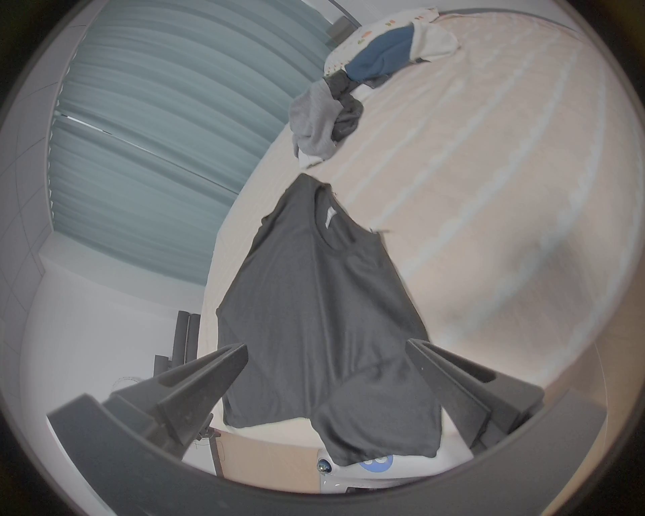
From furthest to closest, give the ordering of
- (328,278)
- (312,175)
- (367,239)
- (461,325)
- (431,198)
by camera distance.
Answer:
1. (312,175)
2. (328,278)
3. (367,239)
4. (431,198)
5. (461,325)

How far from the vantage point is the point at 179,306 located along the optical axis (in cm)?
191.4

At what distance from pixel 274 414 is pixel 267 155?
121.5cm

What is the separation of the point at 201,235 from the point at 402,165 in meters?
2.119

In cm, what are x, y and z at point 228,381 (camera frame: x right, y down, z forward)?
(-4.6, 6.1, 6.8)

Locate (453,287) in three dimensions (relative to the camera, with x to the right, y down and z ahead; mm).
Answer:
(116, 26, 130)

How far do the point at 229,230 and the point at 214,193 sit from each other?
2.570 ft

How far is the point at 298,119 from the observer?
34.9 cm

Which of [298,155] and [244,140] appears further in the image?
[244,140]

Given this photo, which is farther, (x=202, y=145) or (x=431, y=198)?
(x=202, y=145)

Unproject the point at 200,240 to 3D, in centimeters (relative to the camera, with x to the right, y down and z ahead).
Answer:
(-141.7, -20.5, 176.4)

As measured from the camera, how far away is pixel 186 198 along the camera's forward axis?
1373 millimetres

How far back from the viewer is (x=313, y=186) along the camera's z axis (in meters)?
0.327

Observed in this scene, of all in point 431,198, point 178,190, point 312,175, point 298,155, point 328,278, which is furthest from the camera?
point 178,190

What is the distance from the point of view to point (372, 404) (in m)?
0.136

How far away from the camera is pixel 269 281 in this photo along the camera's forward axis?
0.364m

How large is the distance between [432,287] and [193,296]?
112.88 inches

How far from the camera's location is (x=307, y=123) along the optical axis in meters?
0.329

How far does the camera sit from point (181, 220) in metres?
1.517

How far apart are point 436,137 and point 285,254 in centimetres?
32.5

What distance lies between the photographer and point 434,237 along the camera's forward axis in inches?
6.11

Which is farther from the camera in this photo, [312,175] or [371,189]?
[312,175]

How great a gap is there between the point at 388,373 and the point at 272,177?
0.718 metres
